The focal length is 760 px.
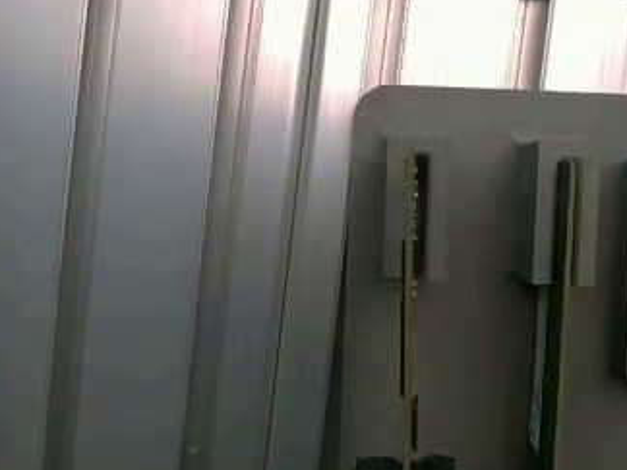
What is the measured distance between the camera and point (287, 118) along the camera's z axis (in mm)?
213

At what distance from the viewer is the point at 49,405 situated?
22.2cm

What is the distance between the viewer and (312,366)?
21.6cm

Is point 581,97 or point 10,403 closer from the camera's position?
point 581,97

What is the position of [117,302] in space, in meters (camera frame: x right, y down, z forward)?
(-0.055, 0.019, 0.219)

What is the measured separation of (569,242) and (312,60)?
8.7cm

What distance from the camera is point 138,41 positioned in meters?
0.215

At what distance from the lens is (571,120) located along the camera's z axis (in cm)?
20.2

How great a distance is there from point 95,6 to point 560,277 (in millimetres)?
146

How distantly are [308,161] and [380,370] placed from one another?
0.200ft

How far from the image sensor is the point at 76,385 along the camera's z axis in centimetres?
22.2

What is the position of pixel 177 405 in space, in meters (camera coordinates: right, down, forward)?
(-0.038, 0.048, 0.219)

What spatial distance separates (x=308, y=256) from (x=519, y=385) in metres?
0.068

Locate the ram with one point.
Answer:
(411, 304)

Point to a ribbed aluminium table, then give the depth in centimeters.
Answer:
(29, 325), 22.1 centimeters

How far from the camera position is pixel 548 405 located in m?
0.188

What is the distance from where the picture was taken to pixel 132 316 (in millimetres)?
219
